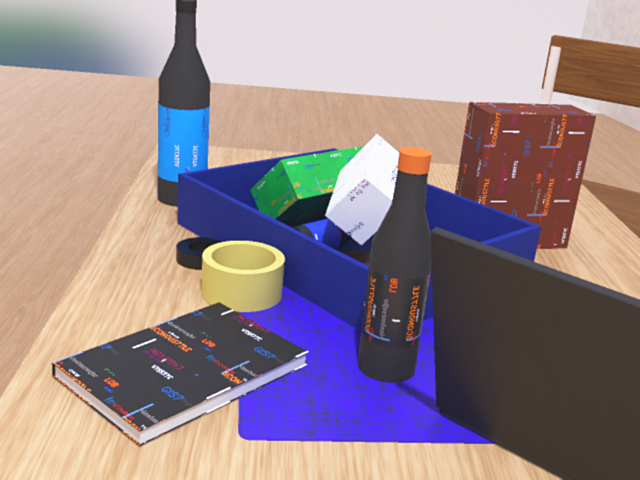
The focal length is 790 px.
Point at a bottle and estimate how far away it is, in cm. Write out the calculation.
Position in the image: (398, 276)
Endpoints: (385, 381), (414, 147)
Size in pixels = √((414 - 385)² + (381 - 147)²) = 236 px
Actual size ≈ 23.5 cm
Depth = focal length · actual size / size in pixels = 790 · 23.5 / 236 = 78.7 cm
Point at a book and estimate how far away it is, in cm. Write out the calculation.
Position in the image: (177, 370)
Endpoints: (90, 406), (280, 337)
Size in pixels = √((280 - 90)² + (406 - 337)²) = 202 px
Actual size ≈ 20.6 cm
Depth = focal length · actual size / size in pixels = 790 · 20.6 / 202 = 80.6 cm
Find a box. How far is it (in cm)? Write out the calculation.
Position in the image: (527, 163)
Endpoints: (460, 156), (581, 182)
Size in pixels = √((581 - 460)² + (182 - 156)²) = 124 px
Actual size ≈ 17.9 cm
Depth = focal length · actual size / size in pixels = 790 · 17.9 / 124 = 114.0 cm
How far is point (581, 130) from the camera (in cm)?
110.5
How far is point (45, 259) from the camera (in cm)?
256.3
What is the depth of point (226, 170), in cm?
115.2
